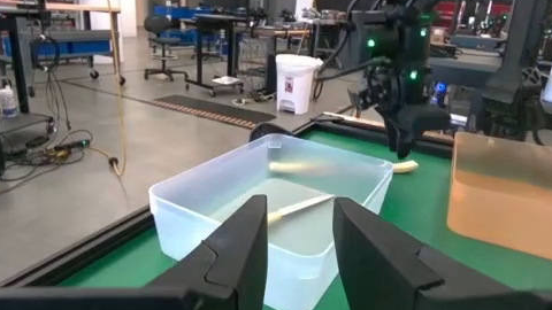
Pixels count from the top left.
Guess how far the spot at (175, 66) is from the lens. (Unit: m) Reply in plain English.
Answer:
Close to 5.69 meters.
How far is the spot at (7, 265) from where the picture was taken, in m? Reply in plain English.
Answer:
1.57 meters.
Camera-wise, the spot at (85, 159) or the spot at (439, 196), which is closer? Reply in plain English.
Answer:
The spot at (439, 196) is nearer.
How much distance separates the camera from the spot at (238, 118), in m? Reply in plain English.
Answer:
About 3.82 meters.
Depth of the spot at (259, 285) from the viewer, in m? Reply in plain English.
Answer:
Its depth is about 0.08 meters.
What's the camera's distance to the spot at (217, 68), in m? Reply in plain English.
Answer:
It's 5.62 meters away.
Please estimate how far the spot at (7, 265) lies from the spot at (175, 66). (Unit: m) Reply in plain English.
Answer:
About 4.54 meters.
